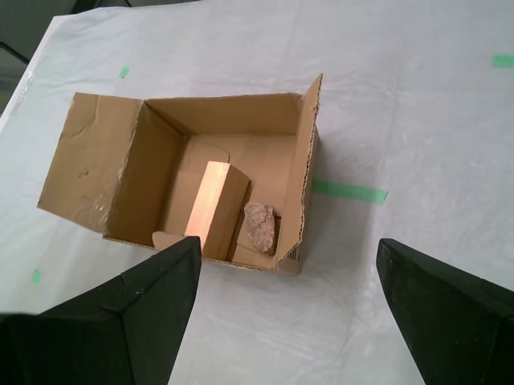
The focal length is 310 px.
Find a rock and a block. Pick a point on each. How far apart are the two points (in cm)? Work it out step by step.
Rock: at (259, 216), depth: about 39.9 cm
Block: at (218, 202), depth: about 38.8 cm
Gap across the image: about 5.3 cm
Depth gap = 39.9 - 38.8 = 1.1 cm
Straight-line distance = sqrt(gap across the image^2 + depth gap^2) = sqrt(5.3^2 + 1.1^2) = 5.4 cm
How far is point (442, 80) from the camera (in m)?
0.411
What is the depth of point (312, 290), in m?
0.382
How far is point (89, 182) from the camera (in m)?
0.386
